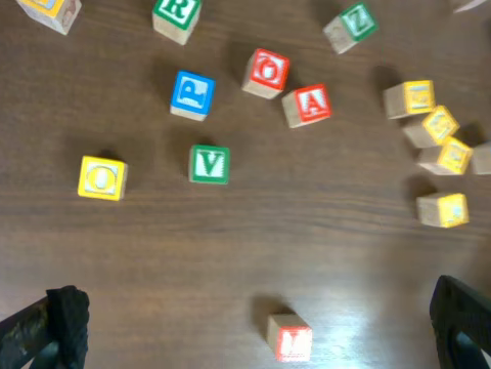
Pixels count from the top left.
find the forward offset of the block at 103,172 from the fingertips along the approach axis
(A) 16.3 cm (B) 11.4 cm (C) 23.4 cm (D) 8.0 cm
A
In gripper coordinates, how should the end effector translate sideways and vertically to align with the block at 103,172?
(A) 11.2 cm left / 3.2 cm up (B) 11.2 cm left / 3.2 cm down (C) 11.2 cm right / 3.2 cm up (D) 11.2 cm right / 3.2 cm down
B
